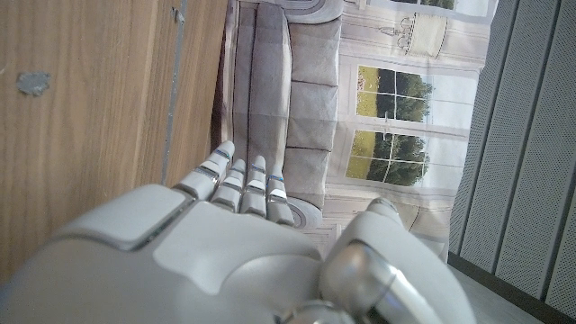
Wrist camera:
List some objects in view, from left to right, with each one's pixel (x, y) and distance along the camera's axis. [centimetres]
1. grey perforated panel: [500, 29]; 127.8 cm
2. grey perforated panel: [525, 63]; 113.5 cm

